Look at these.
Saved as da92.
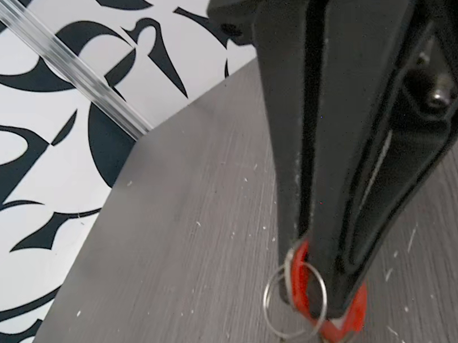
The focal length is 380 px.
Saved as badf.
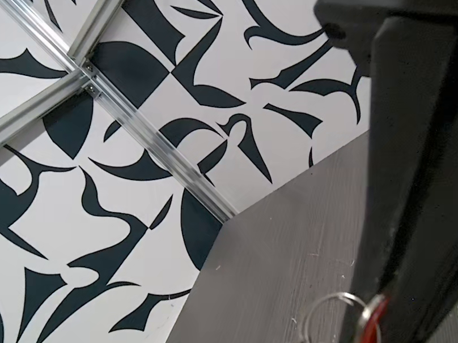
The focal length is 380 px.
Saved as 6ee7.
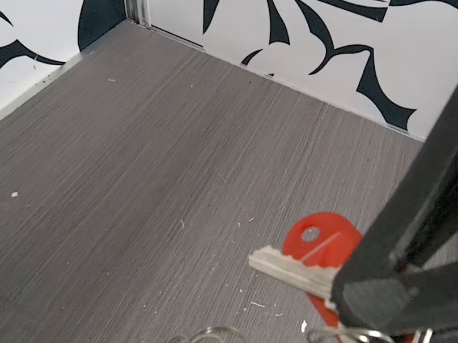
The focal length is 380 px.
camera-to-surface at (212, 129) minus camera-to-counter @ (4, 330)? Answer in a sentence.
My estimate is 204 millimeters.
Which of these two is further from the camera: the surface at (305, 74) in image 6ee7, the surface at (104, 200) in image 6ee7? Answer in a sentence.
The surface at (305, 74) in image 6ee7 lies farther out.
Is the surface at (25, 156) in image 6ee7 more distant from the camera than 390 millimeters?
yes
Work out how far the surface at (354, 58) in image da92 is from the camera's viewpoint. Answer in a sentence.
I'd say 88 millimeters.
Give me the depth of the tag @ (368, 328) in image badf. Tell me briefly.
87 millimeters, roughly.
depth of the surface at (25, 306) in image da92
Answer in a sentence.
It's about 611 millimeters away.
